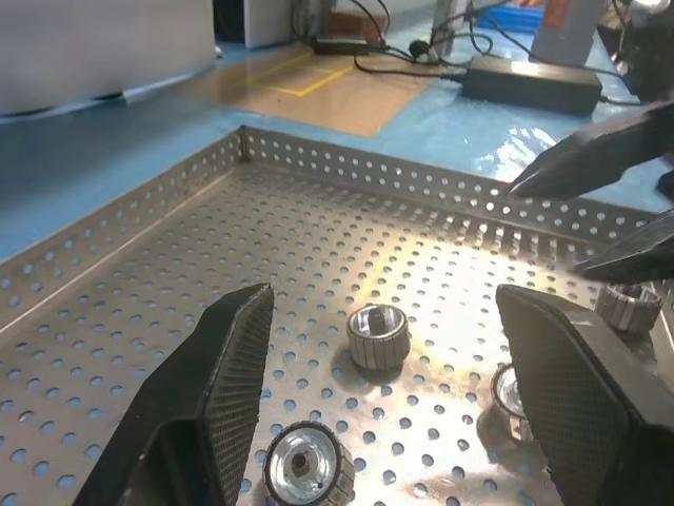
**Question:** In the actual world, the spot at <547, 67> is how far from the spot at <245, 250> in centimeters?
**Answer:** ~63.8 cm

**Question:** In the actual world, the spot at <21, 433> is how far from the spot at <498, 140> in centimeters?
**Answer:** ~53.9 cm

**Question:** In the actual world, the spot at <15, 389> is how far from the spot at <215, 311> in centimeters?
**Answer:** ~20.3 cm

